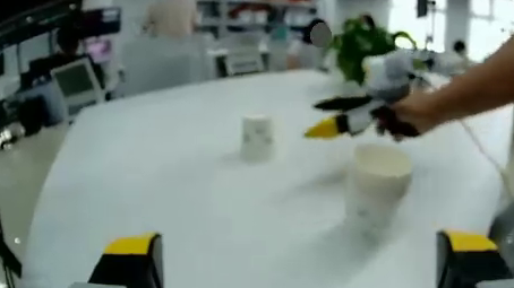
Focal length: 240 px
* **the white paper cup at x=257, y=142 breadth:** 56 millimetres.
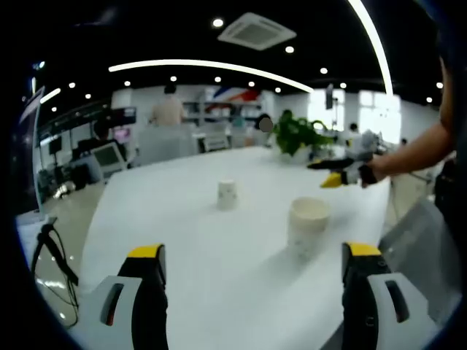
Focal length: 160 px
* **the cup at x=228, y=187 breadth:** 54 millimetres.
